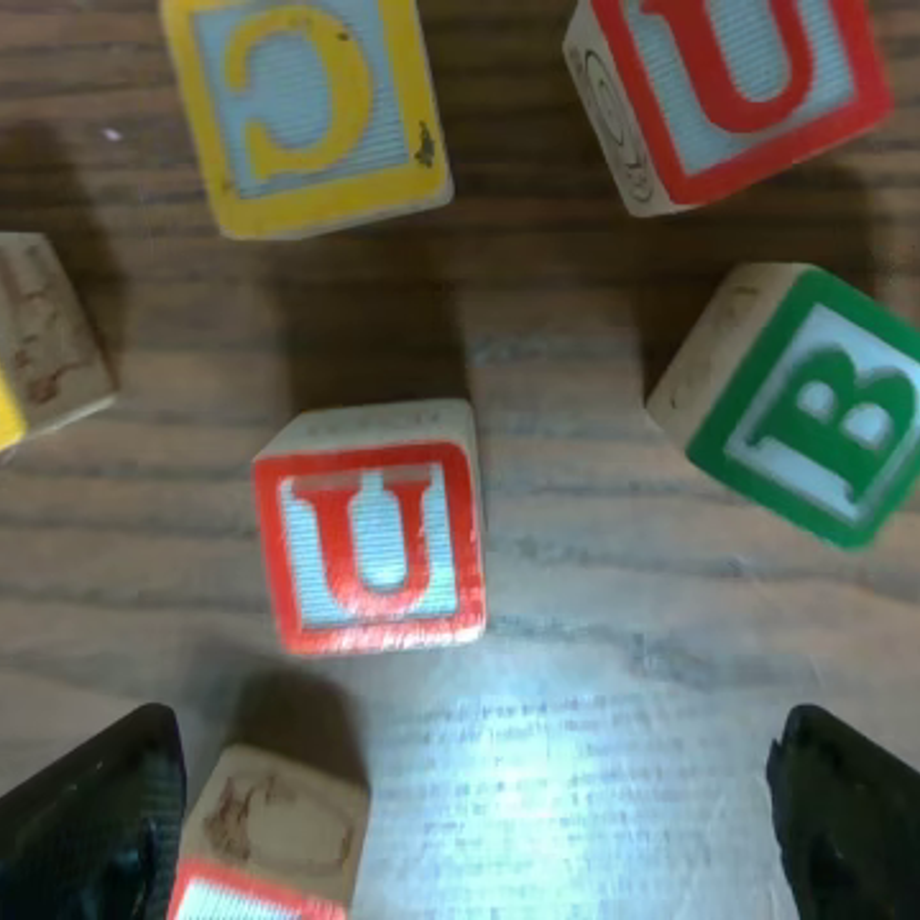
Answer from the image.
To move the red-faced cube near (729, 85) off the picture by the shortest route, should it be slid left or right?

right

Which is safer from a crop that removes the top part of the photo, the block near (808, 399) or the red-faced cube near (729, 85)?

the block

If the photo is cropped starting at the lower edge, would the block near (808, 399) be removed before the red-faced cube near (729, 85)?

yes

